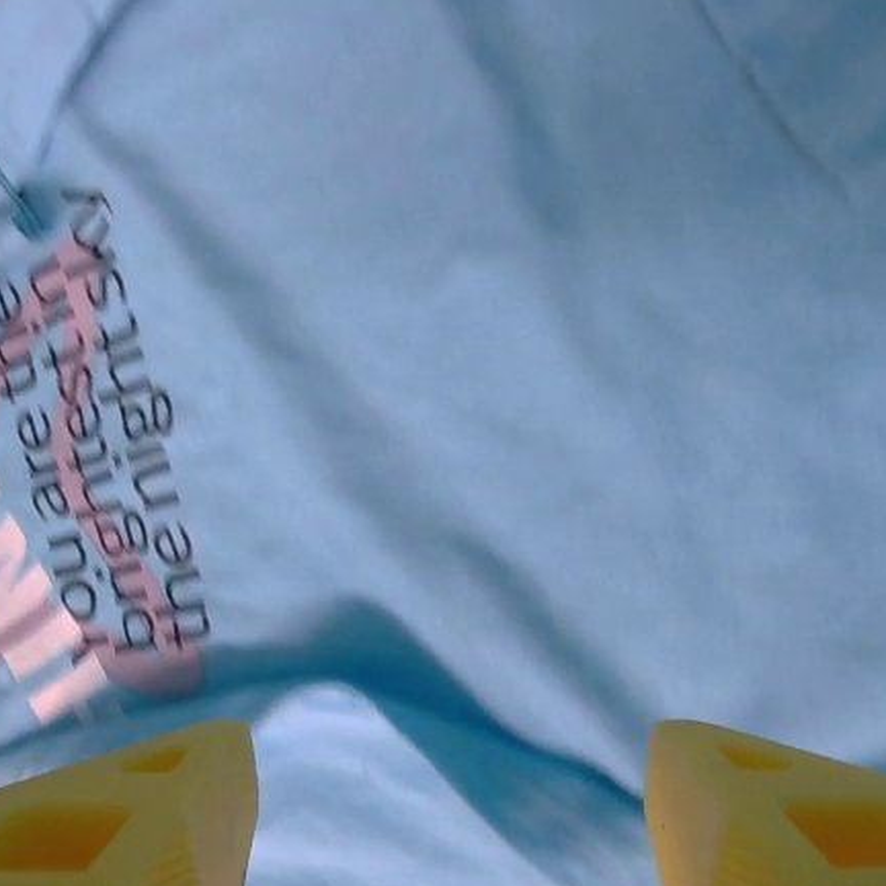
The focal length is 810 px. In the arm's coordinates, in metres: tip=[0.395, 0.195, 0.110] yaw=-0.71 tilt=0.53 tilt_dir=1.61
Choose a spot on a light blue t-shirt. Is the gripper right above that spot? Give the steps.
Light blue t-shirt: at (450, 372)
Spot straight below the gripper: (608, 579)
Error right in the image: about -0.037 m
Error up in the image: about 0.048 m
Image right, in the arm's axes = (cos(yaw), sin(yaw)) = (cos(-0.71), sin(-0.71)) = (0.758, -0.652)
Image up, in the arm's axes = (-sin(yaw), cos(yaw)) = (0.652, 0.758)
Move = error right * image right + error up * image up = -0.037 * (0.758, -0.652) + 0.048 * (0.652, 0.758) = (0.003, 0.061) m
Goal = tip + move = (0.395, 0.195) + (0.003, 0.061) = (0.398, 0.256) m
Length of the move = sqrt(0.003^2 + 0.061^2) = 0.061 m
Lined up (within 0.02 m)? 0.061 >= 0.02, so no
